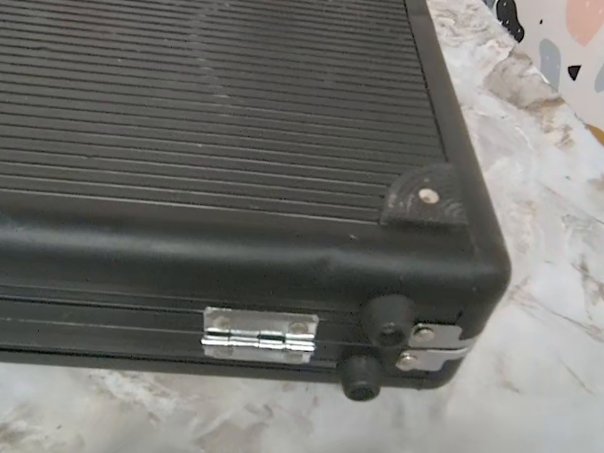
The difference in camera distance, pixel (540, 187) minus the flat black ribbed case at pixel (6, 92), is 10.1 centimeters.
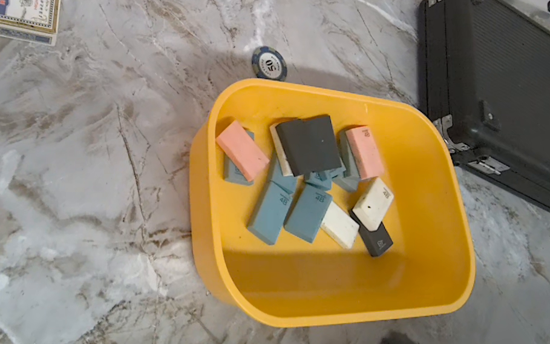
The difference in camera distance, the black latched case at pixel (525, 106) minus the small round chip at pixel (267, 62), is 11.4 centimeters.
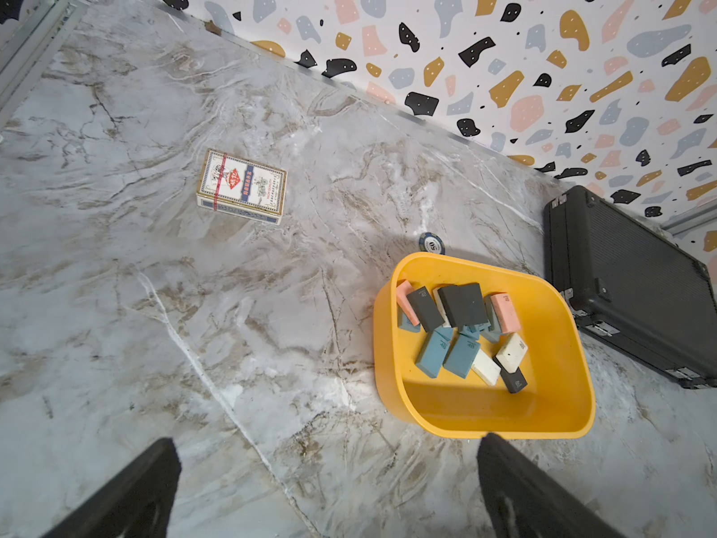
The difference in camera distance, pixel (216, 66) minus the printed card pack at pixel (242, 186), is 7.2 centimeters.
